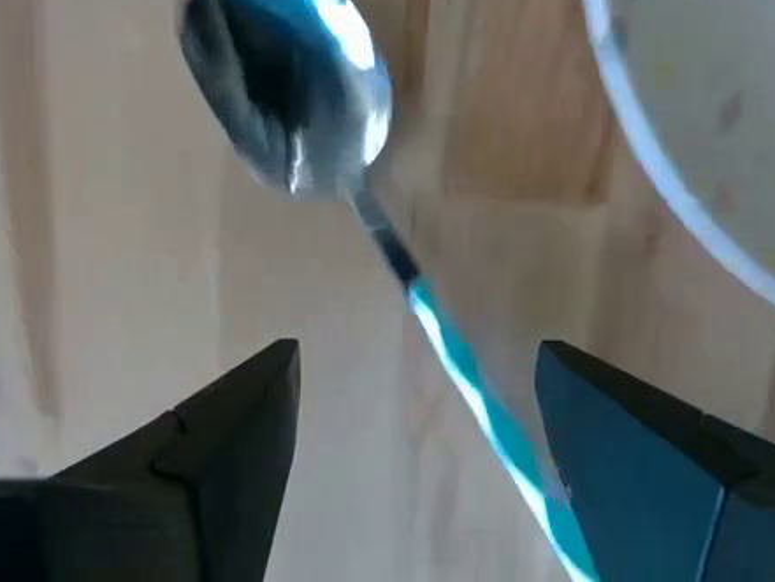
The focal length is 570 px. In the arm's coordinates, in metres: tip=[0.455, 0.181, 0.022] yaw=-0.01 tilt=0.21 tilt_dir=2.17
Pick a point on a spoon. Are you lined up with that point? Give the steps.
Spoon: pixel (287, 64)
Where the gripper would land: (435, 332)
Offset right in the image ≈ -0.031 m
Offset up in the image ≈ 0.060 m
Image right, in the arm's axes = (cos(yaw), sin(yaw)) = (cos(-0.01), sin(-0.01)) = (1.000, -0.010)
Image up, in the arm's axes = (-sin(yaw), cos(yaw)) = (0.010, 1.000)
Move = offset right × image right + offset up × image up = -0.031 × (1.000, -0.010) + 0.060 × (0.010, 1.000) = (-0.030, 0.060) m
Goal = tip + move = (0.455, 0.181) + (-0.030, 0.060) = (0.425, 0.241) m
Length of the move = √((-0.030)² + 0.060²) = 0.067 m
Lined up (within 0.02 m)? 0.067 ≥ 0.02, so no
